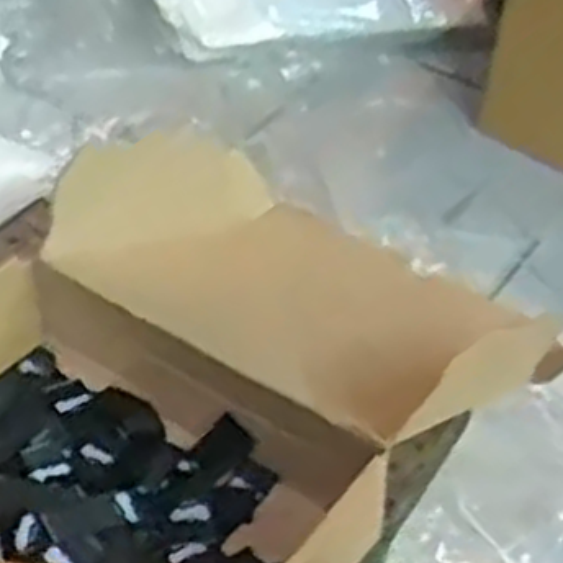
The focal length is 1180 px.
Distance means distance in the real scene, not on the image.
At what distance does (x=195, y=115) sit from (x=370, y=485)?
1.03m

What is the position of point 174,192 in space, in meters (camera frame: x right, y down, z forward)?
(-0.073, -0.061, 0.815)

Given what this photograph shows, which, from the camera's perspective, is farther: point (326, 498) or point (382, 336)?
point (382, 336)

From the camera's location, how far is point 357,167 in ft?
5.05

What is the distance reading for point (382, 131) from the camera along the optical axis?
60.45 inches

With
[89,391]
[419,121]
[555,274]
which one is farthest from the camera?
[419,121]

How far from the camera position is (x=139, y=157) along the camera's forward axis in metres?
0.80

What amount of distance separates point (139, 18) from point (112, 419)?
3.265 feet

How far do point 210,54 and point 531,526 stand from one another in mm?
799

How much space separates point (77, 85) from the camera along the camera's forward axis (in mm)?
1578

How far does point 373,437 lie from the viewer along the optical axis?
608 mm

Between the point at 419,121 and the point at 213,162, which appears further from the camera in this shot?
the point at 419,121

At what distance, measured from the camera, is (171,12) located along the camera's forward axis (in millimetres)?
1596

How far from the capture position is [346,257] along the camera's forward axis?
921 mm

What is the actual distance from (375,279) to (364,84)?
2.217 feet

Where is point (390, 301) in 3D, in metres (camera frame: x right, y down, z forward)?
(0.086, 0.016, 0.928)

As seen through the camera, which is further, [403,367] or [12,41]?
[12,41]

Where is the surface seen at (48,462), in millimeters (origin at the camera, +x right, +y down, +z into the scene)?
(-131, 102, 659)

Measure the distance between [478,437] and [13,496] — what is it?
56.0 centimetres

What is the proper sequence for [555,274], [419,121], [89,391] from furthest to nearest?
[419,121] → [555,274] → [89,391]

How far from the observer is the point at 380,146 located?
1533 millimetres

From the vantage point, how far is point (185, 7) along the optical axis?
5.239ft

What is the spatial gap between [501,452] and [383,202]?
19.59 inches
